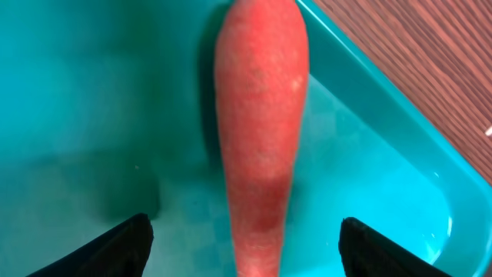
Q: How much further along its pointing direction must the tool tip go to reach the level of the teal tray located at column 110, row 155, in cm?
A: 1.4 cm
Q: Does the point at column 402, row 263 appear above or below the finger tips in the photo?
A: Below
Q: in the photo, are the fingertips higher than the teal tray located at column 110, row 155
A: No
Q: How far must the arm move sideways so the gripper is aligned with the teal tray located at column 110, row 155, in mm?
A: Left: 52 mm
